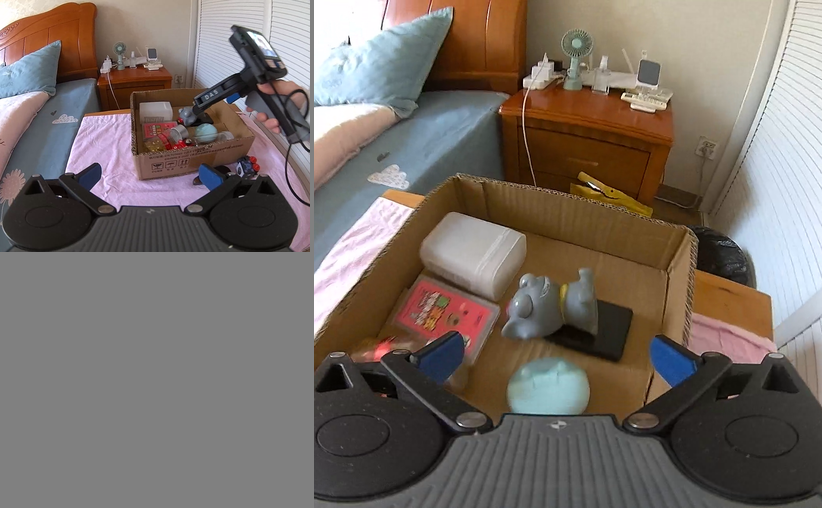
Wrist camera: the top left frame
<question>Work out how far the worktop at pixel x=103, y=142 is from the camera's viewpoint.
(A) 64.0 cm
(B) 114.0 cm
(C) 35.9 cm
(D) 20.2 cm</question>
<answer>C</answer>
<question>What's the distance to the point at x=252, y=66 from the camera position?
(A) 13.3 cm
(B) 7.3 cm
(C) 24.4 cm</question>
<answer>A</answer>
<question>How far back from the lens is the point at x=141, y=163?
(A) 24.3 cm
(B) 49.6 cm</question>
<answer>A</answer>
